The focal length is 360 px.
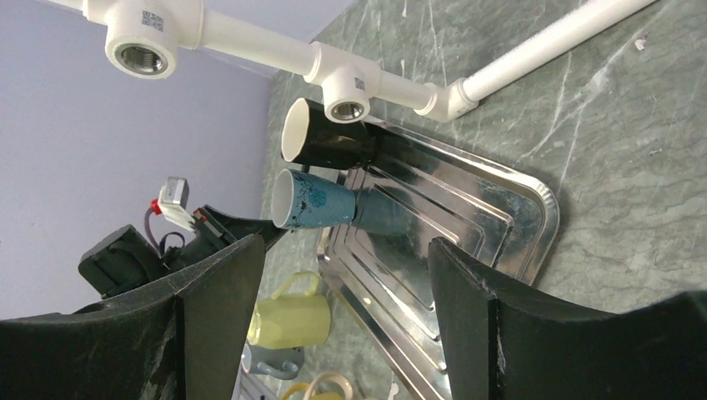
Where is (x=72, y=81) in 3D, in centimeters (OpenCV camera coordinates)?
(-56.4, -23.0, 70.3)

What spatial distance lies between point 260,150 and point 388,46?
1.648ft

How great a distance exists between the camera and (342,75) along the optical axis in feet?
0.96

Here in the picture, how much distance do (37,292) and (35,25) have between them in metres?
0.50

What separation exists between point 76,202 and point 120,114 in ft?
0.65

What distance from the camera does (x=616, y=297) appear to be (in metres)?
0.25

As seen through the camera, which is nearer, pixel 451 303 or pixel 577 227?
pixel 451 303

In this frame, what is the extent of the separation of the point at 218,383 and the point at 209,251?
1.292ft

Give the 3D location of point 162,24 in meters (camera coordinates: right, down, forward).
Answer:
(-0.120, -0.105, 0.217)

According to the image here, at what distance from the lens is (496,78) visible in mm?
330

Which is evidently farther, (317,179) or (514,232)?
(317,179)

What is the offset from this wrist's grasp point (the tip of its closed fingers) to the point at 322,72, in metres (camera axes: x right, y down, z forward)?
(-0.025, -0.121, 0.142)

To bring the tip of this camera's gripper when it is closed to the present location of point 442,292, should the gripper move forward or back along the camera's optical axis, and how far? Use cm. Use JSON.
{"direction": "back", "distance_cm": 2.4}

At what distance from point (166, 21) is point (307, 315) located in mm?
428

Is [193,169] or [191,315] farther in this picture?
[193,169]

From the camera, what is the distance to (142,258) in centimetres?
41.6

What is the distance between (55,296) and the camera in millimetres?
662

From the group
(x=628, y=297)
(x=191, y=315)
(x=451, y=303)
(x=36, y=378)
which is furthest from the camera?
(x=628, y=297)

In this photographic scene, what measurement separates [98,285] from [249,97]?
2.018ft

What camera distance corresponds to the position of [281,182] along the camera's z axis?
525 mm

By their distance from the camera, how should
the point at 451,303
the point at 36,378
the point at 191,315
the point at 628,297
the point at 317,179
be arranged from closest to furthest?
the point at 36,378 → the point at 191,315 → the point at 451,303 → the point at 628,297 → the point at 317,179

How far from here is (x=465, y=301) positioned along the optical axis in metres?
0.10

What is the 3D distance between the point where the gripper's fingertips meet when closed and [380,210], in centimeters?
33.8

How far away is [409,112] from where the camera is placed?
1.505ft

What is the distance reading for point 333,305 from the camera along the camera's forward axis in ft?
1.82

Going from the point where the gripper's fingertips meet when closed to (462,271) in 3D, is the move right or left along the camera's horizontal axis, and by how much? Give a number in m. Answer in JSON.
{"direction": "right", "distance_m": 0.035}

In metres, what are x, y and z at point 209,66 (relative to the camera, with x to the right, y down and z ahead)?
(-0.358, -0.314, 0.855)
